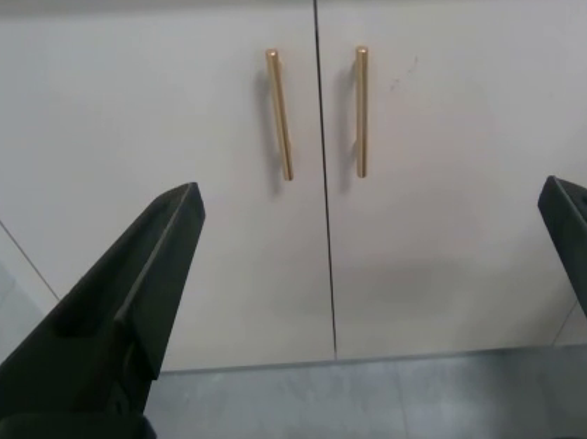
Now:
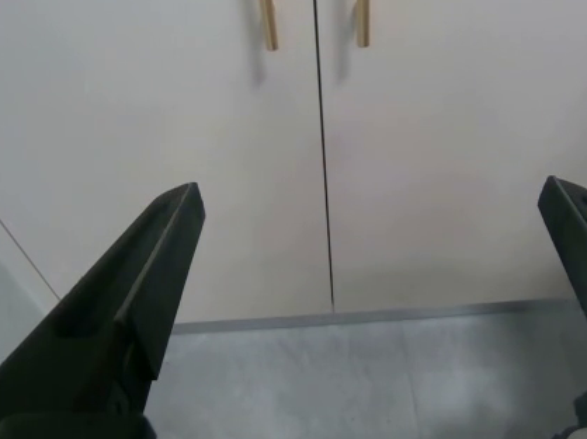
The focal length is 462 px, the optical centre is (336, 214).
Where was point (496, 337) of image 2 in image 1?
[481, 376]
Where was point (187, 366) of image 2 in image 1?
[205, 403]
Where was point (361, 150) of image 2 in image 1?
[360, 239]
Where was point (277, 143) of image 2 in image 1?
[289, 236]
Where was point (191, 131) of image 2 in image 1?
[218, 228]
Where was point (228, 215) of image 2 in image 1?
[246, 287]
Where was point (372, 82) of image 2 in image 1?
[370, 190]
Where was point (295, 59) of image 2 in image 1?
[306, 177]
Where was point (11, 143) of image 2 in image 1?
[67, 236]
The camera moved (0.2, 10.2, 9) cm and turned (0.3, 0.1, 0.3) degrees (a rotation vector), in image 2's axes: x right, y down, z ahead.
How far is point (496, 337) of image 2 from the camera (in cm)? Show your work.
In image 1: (481, 376)
Lens distortion: small
With the camera's turn undone = (481, 376) rotated by (-0.3, -0.1, -0.3) degrees = (481, 378)
Parallax in y = 378 − 337 = 41 px
Pixels from centre = 378 − 214 = 164 px
Depth = (focal length × move down − pixels from centre × move ahead) / parallax = (462 × 10.2 − 164 × 9) / 41 = (4712.4 − 1476) / 41 = 3236.4 / 41 = 78.9 cm
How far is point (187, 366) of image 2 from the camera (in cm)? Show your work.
In image 1: (205, 403)
Lens distortion: small
With the camera's turn undone = (205, 403) rotated by (-0.3, -0.1, -0.3) degrees = (205, 407)
Parallax in y = 407 − 366 = 41 px
Pixels from centre = 407 − 214 = 193 px
Depth = (focal length × move down − pixels from centre × move ahead) / parallax = (462 × 10.2 − 193 × 9) / 41 = (4712.4 − 1737) / 41 = 2975.4 / 41 = 72.6 cm
